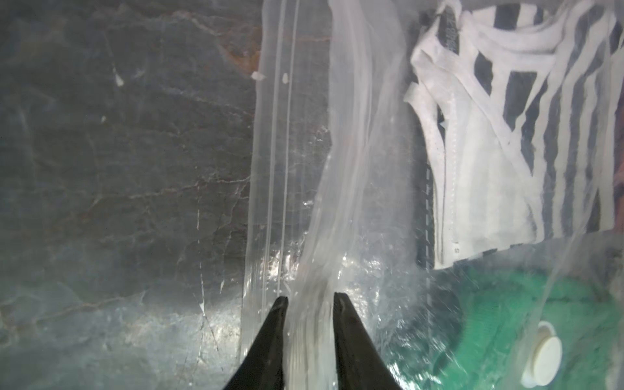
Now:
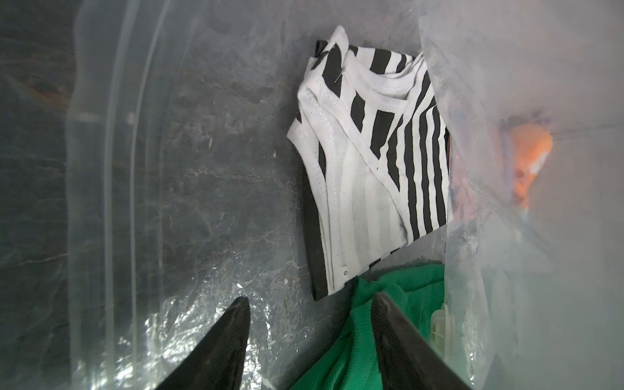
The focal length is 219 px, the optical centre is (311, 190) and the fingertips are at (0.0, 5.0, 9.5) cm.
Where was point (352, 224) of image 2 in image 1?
[469, 200]
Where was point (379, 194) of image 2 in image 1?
[505, 175]
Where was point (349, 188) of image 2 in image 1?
[472, 159]
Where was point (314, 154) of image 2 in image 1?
[432, 117]
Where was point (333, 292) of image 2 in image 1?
[440, 266]
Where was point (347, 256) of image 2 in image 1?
[460, 233]
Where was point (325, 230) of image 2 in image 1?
[438, 200]
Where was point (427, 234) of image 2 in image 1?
[566, 237]
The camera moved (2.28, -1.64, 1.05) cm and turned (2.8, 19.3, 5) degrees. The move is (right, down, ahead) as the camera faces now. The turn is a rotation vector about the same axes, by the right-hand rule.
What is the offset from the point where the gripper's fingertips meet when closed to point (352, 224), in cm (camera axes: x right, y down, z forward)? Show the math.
Same point in image 1: (469, 200)
Lens distortion: small
With the camera's turn undone = (469, 200) rotated by (-2.8, -19.3, -5) degrees = (377, 200)
Parallax in x = 377 - 352 = 25 px
Pixels from centre = 377 - 311 = 66 px
Depth = (focal length * move right - pixels from centre * move ahead) / parallax = (219 * 2.28 - 66 * 1.05) / 25 = (499.32 - 69.3) / 25 = 430.02 / 25 = 17.2 cm
Right of the camera ≈ 3.2 cm
Down from the camera ≈ 2.5 cm
From the fingertips = (right, down, depth) - fingertips = (3.2, 2.5, 17.2) - (0.0, 5.0, 9.5) = (3.2, -2.5, 7.7) cm
Is that point where the fingertips would close? no
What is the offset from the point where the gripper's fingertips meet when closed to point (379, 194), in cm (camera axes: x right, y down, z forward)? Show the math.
Same point in image 1: (505, 175)
Lens distortion: small
With the camera's turn undone = (505, 175) rotated by (-2.8, -19.3, -5) degrees = (399, 177)
Parallax in x = 399 - 379 = 20 px
Pixels from centre = 399 - 311 = 88 px
Depth = (focal length * move right - pixels from centre * move ahead) / parallax = (219 * 2.28 - 88 * 1.05) / 20 = (499.32 - 92.4) / 20 = 406.92 / 20 = 20.3 cm
Right of the camera = (x - centre x) * depth / focal length = (379 - 311) * 20.3 / 219 = 6.3 cm
Down from the camera = (y - centre y) * depth / focal length = (194 - 190) * 20.3 / 219 = 0.4 cm
From the fingertips = (right, down, depth) - fingertips = (6.3, 0.4, 20.3) - (0.0, 5.0, 9.5) = (6.3, -4.6, 10.8) cm
Is that point where the fingertips would close? no
